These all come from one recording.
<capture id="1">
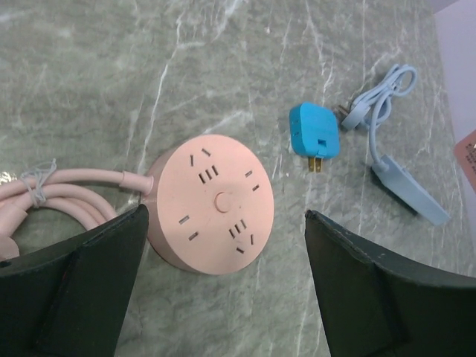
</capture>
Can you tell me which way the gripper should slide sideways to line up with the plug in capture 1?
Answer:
right
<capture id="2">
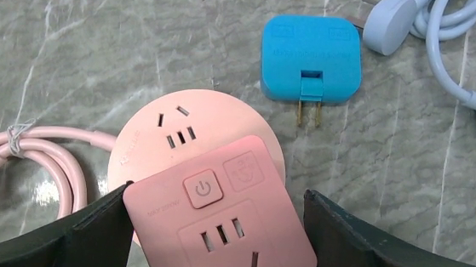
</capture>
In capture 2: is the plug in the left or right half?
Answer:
right
